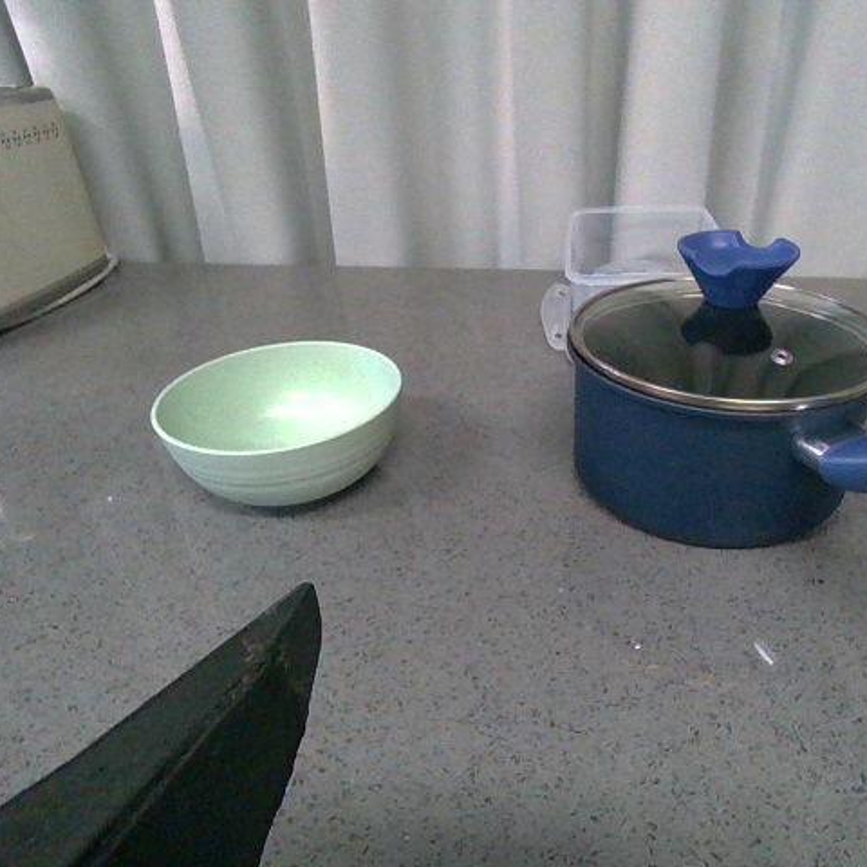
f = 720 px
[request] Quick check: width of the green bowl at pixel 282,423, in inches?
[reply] ~5.0 in.
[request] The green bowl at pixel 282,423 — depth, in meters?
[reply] ~0.456 m.
